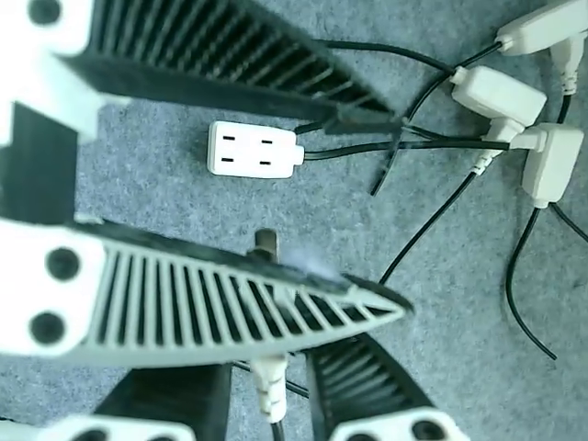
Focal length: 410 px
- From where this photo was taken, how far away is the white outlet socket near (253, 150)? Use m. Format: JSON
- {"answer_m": 0.246}
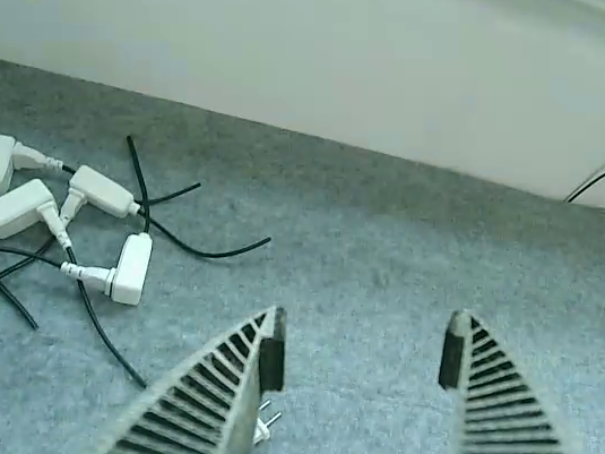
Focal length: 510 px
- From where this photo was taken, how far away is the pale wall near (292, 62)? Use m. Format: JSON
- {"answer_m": 0.497}
